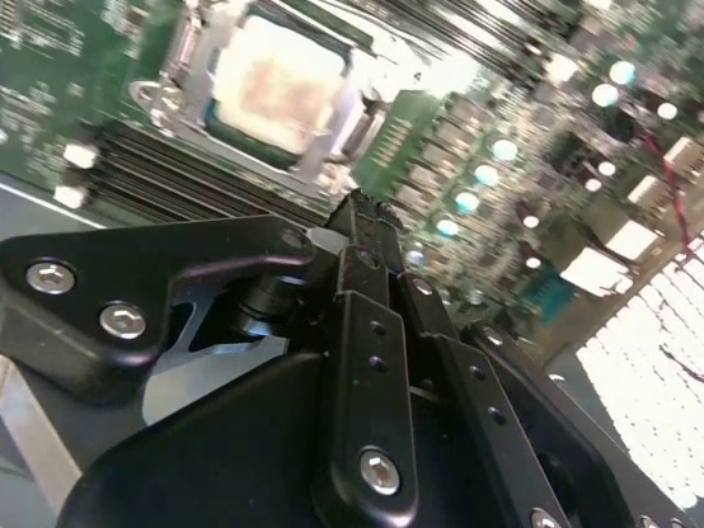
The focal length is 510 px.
the spot at pixel [315, 265] or the spot at pixel [337, 361] nearer to camera the spot at pixel [337, 361]
Which of the two, the spot at pixel [540, 265] or the spot at pixel [453, 439], is further from the camera? the spot at pixel [540, 265]
In this picture, how far from the camera is the spot at pixel [458, 504]? No need to be exact. 7 cm
Does the spot at pixel [592, 356] sit beyond the 10 cm mark from the camera? Answer yes or no. yes
